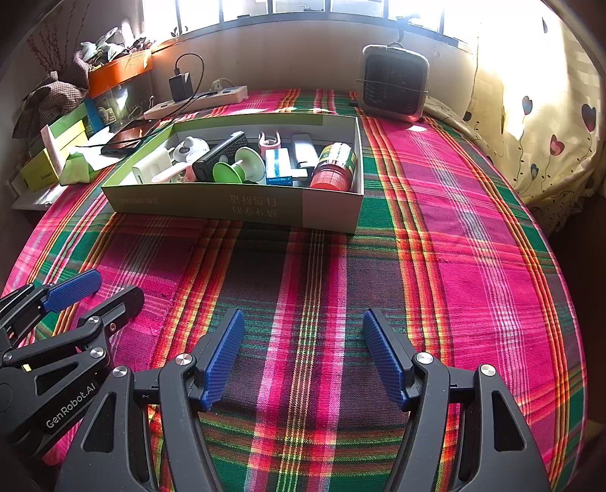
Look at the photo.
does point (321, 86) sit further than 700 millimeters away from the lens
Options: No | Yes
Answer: No
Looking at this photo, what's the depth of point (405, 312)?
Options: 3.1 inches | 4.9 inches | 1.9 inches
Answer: 4.9 inches
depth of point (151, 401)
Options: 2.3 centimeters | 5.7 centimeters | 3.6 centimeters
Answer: 5.7 centimeters
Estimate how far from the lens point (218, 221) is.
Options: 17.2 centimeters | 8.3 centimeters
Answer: 17.2 centimeters
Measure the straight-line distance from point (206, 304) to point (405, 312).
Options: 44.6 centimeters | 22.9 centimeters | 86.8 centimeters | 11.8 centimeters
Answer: 11.8 centimeters
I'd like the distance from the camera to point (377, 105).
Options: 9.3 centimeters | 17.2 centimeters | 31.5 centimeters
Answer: 31.5 centimeters
